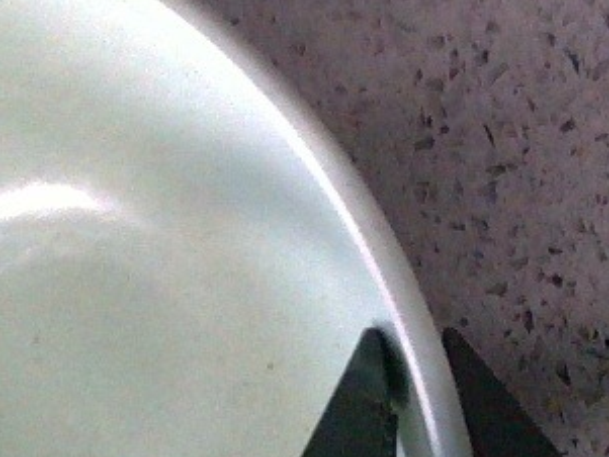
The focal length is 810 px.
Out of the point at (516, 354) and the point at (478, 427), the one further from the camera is the point at (516, 354).
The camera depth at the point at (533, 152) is 119 mm.
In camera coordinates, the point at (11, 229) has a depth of 133 mm.
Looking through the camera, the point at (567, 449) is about 119 mm away.
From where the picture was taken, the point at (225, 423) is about 127 mm away.
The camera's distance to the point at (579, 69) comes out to 117 mm.
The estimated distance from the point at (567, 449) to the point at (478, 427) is 46 mm.
